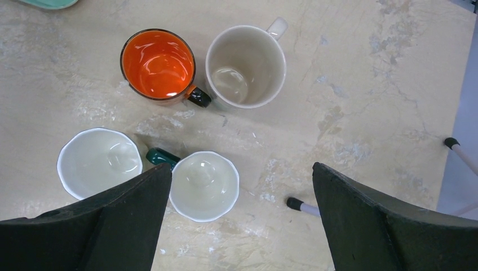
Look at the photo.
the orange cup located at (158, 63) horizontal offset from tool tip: Left: 126mm.
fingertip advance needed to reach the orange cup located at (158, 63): 254mm.
